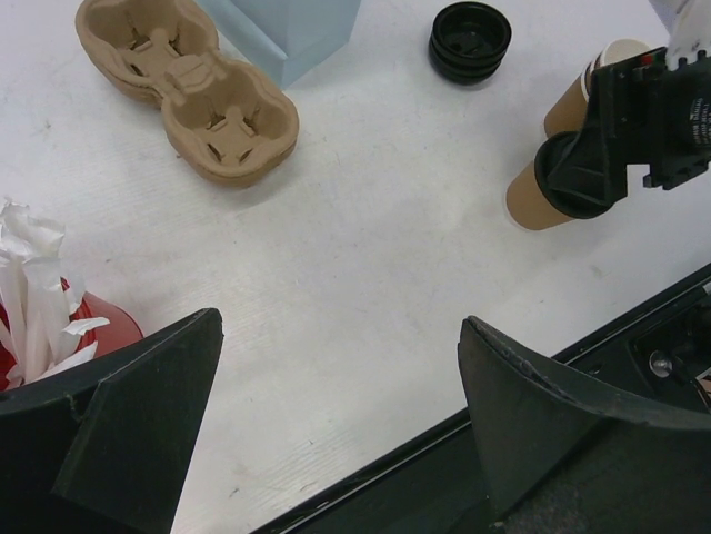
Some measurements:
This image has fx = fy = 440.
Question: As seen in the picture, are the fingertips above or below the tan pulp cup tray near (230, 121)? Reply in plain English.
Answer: The fingertips appear below the tan pulp cup tray near (230, 121) in the picture.

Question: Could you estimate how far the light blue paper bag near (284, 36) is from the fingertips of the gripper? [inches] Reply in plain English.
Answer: My estimate: 13.9 inches.

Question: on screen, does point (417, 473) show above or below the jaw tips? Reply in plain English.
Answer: In the photo, point (417, 473) is below the jaw tips.

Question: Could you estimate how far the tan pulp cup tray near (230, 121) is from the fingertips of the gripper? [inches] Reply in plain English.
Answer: My estimate: 13.4 inches.

